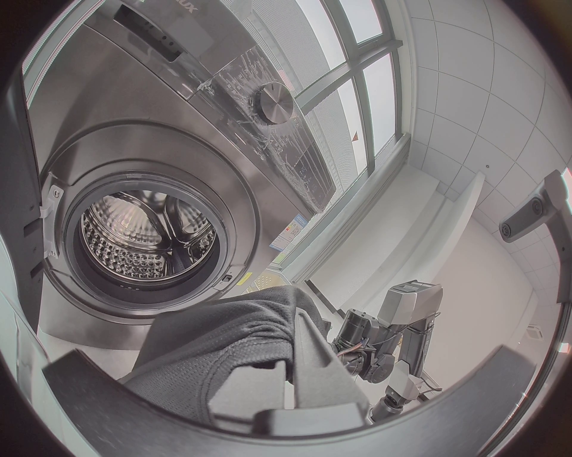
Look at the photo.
Input: The spot at pixel (414, 230) is how far from the camera? (Unit: m)
Output: 2.03
Input: The spot at pixel (361, 95) is how far from the camera? (Unit: m)
Output: 1.04
Input: The spot at pixel (385, 240) is how far from the camera? (Unit: m)
Output: 2.16
